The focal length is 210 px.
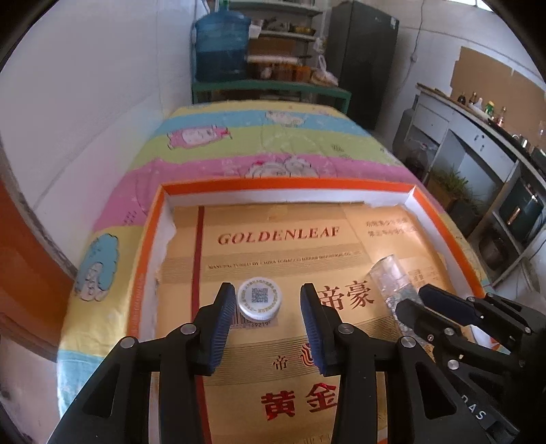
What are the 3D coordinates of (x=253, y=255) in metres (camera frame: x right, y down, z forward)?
(-0.013, 0.017, 0.171)

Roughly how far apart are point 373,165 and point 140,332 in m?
0.377

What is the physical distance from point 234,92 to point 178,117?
131.9 cm

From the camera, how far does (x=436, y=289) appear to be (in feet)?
0.395

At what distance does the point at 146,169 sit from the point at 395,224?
1.087 feet

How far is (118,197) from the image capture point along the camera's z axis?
21.4 centimetres

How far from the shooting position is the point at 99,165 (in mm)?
189

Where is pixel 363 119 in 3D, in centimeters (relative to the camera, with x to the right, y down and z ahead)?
(102.2, -123.8, 185.8)

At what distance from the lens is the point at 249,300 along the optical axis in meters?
0.130

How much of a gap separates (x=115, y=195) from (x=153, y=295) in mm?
171

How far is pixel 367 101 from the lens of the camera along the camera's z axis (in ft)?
5.589

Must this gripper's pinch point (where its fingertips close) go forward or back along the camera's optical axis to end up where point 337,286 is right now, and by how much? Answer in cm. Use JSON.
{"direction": "forward", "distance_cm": 2.5}

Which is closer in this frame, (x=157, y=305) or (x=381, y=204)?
(x=157, y=305)

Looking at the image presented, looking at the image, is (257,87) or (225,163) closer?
(225,163)

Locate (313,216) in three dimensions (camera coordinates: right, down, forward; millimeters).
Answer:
(45, -17, 207)

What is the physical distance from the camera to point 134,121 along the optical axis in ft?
0.899

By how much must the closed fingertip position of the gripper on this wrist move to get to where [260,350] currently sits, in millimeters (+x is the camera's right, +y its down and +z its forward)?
(-5, 40, -10)

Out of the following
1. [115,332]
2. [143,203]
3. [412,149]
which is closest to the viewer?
[115,332]

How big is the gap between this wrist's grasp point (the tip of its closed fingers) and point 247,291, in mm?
14

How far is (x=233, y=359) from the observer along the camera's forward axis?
0.378 ft

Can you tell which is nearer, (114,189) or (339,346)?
(339,346)

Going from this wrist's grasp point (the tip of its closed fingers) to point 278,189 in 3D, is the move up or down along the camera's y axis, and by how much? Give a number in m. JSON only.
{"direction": "up", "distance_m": 0.078}

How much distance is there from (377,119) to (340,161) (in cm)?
226.6

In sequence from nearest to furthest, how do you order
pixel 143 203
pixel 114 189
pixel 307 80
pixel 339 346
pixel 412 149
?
pixel 339 346
pixel 143 203
pixel 114 189
pixel 307 80
pixel 412 149

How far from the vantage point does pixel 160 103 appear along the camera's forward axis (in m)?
0.393

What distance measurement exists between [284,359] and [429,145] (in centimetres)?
159.1

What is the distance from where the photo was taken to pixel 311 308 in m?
0.096
